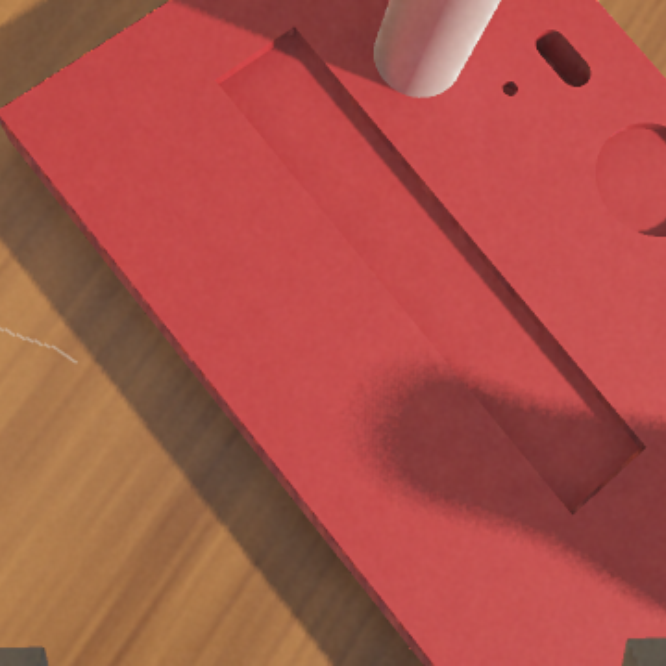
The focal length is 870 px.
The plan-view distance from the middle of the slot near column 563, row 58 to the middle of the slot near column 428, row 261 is 6.9 centimeters.
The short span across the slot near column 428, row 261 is 2.6 centimeters.
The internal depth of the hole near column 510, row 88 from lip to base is 0.3 centimeters.
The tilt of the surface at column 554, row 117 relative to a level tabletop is 0°.
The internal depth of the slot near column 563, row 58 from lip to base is 1.1 centimeters.
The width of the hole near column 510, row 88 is 0.4 centimeters.
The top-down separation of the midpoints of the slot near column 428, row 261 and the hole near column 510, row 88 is 5.3 centimeters.
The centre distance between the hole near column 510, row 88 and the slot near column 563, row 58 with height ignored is 1.8 centimeters.
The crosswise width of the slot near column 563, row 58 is 0.9 centimeters.
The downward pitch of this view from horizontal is 76°.
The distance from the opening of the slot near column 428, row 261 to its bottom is 0.4 centimeters.
